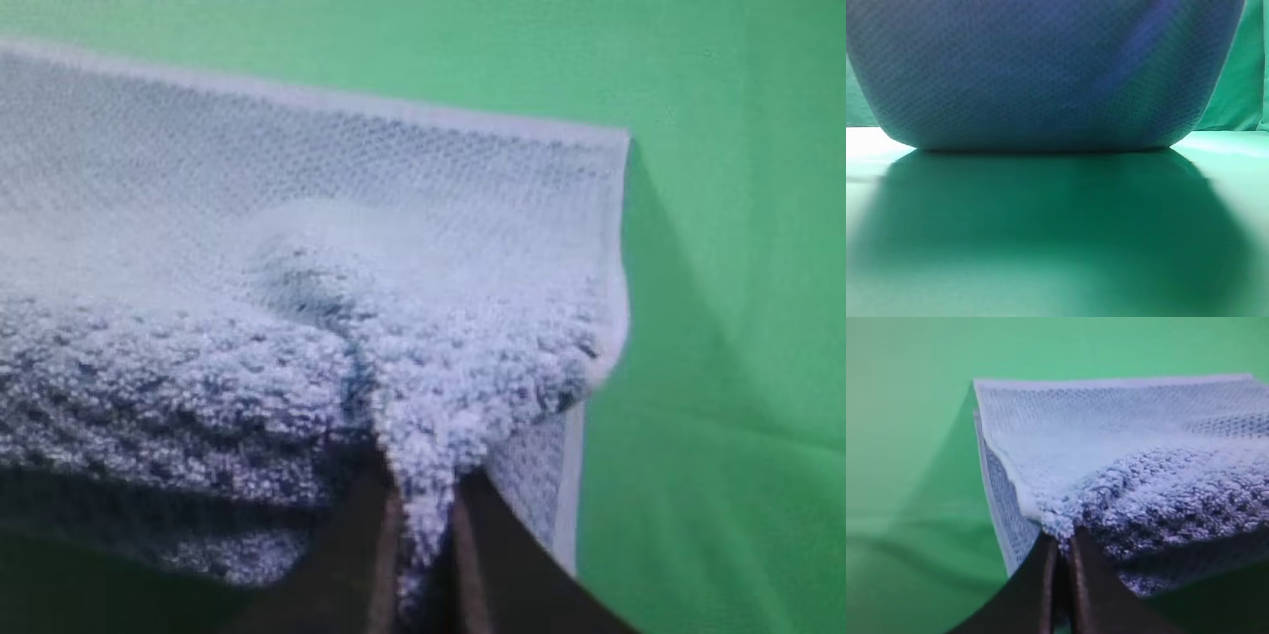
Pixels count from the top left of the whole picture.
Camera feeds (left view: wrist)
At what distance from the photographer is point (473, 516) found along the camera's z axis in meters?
0.092

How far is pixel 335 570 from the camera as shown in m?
0.076

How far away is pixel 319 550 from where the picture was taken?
82mm

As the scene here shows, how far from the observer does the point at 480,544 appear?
0.085 m

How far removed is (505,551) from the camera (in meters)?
0.082

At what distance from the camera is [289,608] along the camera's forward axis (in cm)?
6.9

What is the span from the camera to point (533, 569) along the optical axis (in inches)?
3.04
